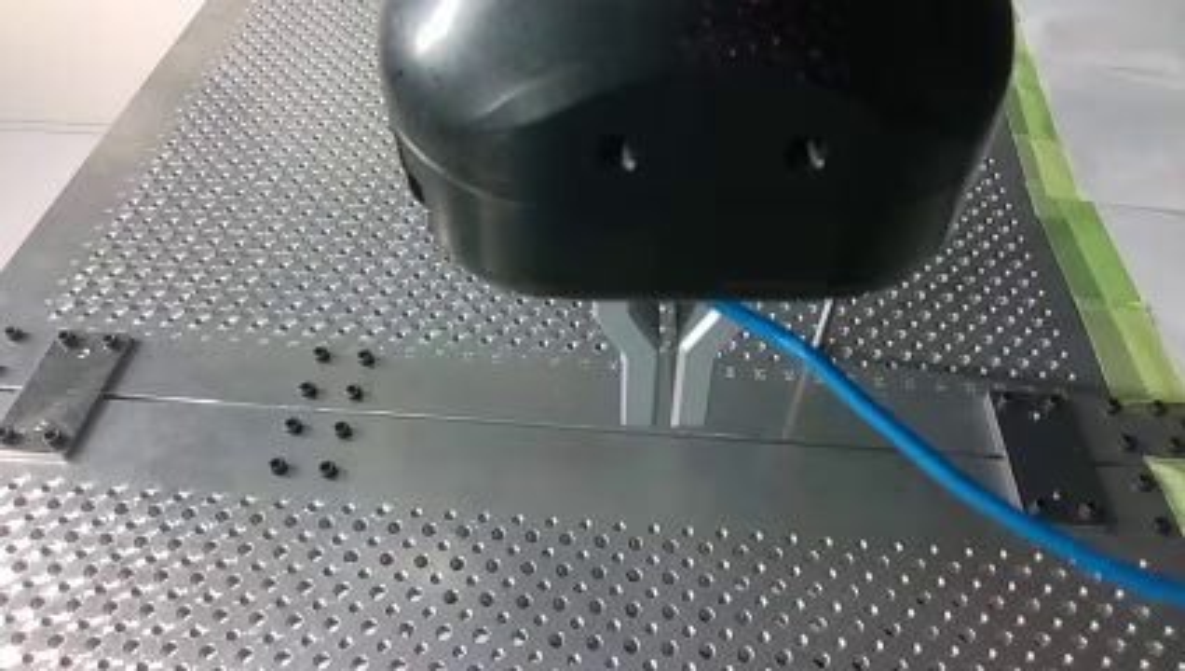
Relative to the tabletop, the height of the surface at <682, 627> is 0.0 centimeters.
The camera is 43.9 centimeters above the tabletop.
